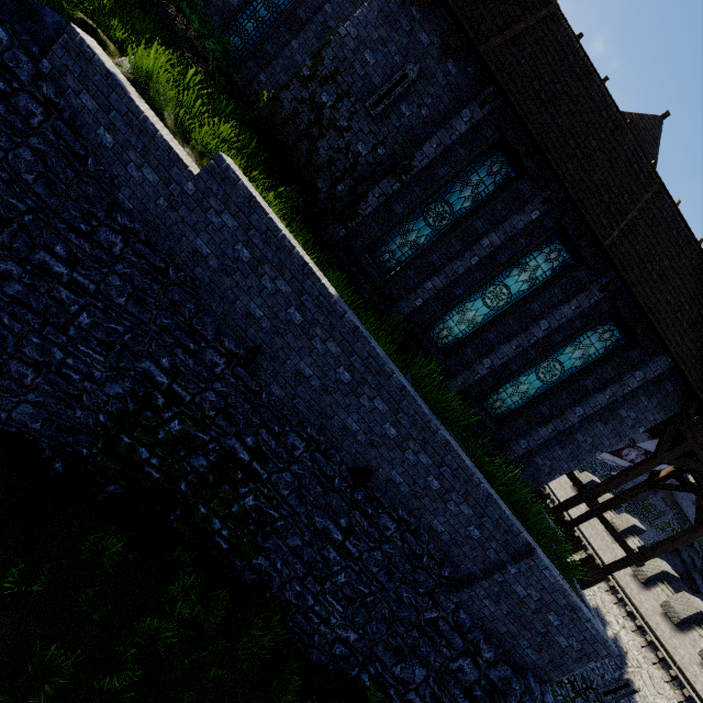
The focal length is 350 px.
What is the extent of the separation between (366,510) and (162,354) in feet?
17.4

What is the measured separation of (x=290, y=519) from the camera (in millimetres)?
7625

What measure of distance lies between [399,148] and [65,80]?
746 centimetres

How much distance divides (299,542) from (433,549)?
2974 mm

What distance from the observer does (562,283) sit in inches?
404

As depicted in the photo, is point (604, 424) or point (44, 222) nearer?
point (44, 222)

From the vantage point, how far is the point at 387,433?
7.22 m

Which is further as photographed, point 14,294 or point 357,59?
point 357,59

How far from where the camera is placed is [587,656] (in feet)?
26.6

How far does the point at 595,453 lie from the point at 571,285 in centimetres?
580

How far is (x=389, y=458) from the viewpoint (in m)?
7.36

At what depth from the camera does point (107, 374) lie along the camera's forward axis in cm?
694

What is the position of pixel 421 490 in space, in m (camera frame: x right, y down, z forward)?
(1.49, 2.96, 7.49)

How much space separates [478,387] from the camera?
1130 centimetres

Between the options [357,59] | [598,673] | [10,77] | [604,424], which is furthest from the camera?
[598,673]

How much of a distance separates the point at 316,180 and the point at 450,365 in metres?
6.94

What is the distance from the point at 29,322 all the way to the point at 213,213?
4111 millimetres

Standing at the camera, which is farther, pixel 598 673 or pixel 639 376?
pixel 598 673

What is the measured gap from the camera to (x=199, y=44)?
979cm

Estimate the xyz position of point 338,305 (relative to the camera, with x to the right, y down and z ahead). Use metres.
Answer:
(-0.24, -0.86, 6.63)

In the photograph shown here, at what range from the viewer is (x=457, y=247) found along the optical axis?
1028 cm

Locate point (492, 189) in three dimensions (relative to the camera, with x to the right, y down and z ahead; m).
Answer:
(4.02, -4.62, 10.02)

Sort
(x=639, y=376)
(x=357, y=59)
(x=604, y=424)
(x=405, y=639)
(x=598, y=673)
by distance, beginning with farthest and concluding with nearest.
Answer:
1. (x=598, y=673)
2. (x=604, y=424)
3. (x=639, y=376)
4. (x=357, y=59)
5. (x=405, y=639)
